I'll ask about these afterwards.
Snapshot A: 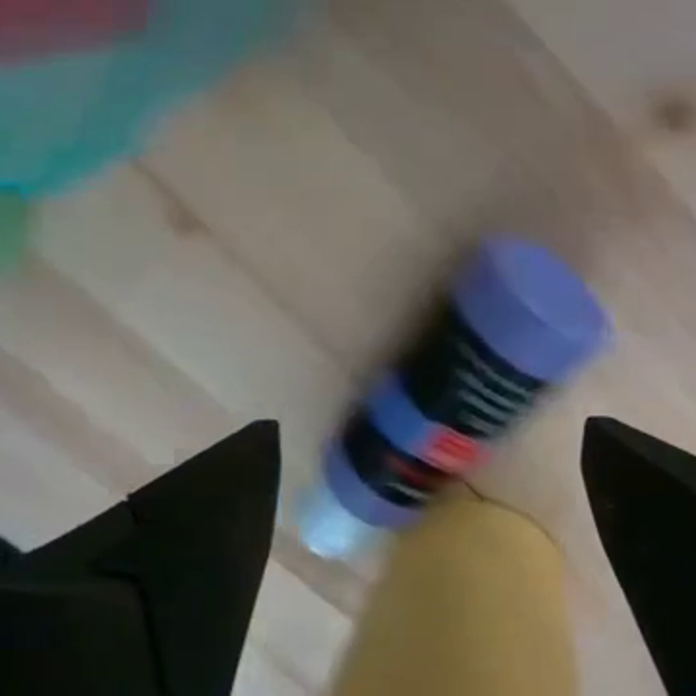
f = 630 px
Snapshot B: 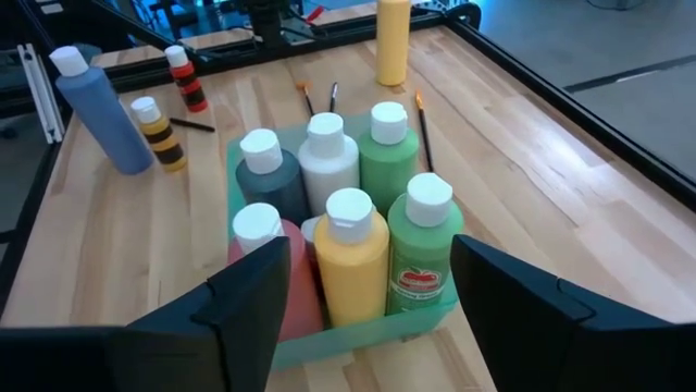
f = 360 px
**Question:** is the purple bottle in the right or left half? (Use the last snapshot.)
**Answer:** left

